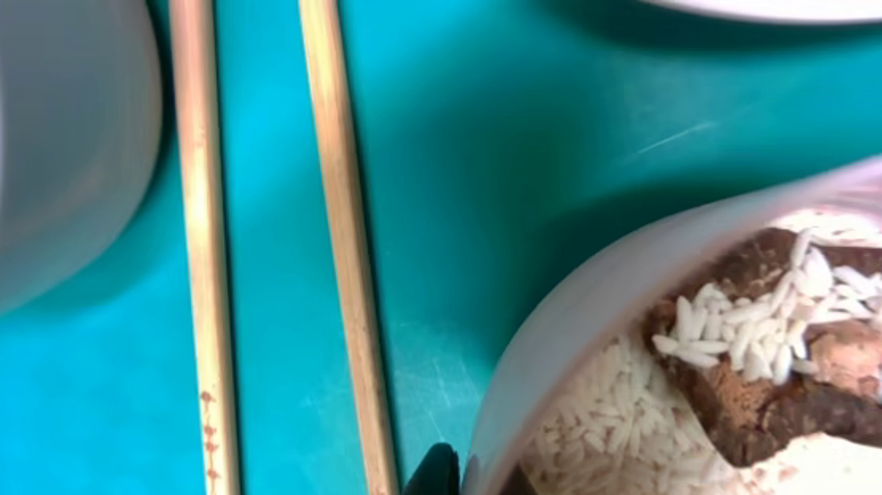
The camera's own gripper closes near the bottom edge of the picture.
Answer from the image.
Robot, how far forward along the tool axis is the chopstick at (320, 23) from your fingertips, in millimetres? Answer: around 39 mm
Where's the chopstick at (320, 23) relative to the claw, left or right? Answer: left
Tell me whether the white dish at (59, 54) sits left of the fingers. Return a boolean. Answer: true
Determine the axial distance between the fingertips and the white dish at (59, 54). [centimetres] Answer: around 1.3 cm
